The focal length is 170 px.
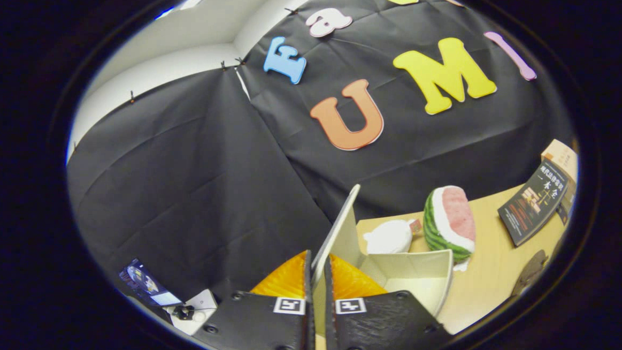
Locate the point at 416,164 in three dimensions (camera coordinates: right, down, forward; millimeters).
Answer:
(445, -54, 633)

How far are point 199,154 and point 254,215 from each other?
46.9 centimetres

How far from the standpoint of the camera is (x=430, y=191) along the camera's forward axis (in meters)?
0.633

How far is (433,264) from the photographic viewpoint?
24.7 centimetres

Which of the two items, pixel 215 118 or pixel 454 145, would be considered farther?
pixel 215 118

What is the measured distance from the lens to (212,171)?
30.85 inches

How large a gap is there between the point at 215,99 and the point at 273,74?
402 mm

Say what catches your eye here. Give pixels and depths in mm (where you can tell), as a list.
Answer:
- dark book (532, 201)
- white soft toy (389, 236): 442 mm
- light wooden table (491, 274)
- cream box (426, 274): 273 mm
- plush watermelon slice (450, 223): 301 mm

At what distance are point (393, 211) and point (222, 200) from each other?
86.8 cm

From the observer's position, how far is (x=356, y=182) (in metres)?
0.849

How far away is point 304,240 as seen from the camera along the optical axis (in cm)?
91.1

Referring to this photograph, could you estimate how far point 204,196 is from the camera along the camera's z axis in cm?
73.6

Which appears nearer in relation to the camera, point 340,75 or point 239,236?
point 340,75

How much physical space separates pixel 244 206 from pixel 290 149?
1.451 feet

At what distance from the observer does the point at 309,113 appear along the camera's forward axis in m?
0.854

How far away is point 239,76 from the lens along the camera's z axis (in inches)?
37.72

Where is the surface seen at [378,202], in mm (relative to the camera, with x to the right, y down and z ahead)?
(341, 161, 814)

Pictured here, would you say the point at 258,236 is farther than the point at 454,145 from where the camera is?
Yes
